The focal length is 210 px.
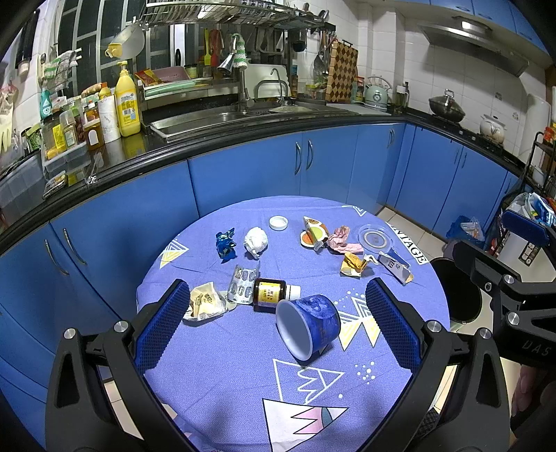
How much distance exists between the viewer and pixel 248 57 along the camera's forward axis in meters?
0.876

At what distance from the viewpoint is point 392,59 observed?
119.5 centimetres

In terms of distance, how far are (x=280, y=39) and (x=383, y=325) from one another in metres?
1.331

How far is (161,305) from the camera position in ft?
0.267

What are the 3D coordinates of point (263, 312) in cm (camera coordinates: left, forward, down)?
(2.2, 31.3, 13.6)

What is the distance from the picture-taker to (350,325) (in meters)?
0.292

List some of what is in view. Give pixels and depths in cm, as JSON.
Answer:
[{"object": "tipped blue cup", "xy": [308, 327], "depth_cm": 21.5}, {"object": "round table", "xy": [243, 382], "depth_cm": 22.2}]

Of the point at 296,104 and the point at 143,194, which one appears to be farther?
the point at 296,104

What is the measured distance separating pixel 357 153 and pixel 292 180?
1.374ft

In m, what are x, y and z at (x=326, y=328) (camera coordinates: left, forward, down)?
(-0.058, 0.226, 0.121)

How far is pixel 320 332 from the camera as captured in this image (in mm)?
220

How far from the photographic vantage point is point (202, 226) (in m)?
0.479

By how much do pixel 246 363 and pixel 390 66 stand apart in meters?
2.060

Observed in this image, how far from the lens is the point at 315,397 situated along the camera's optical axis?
0.205 meters

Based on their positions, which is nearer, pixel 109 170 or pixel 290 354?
pixel 290 354

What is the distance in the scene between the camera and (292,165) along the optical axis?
2.238ft

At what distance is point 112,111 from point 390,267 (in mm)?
945

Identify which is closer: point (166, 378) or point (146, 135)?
point (166, 378)
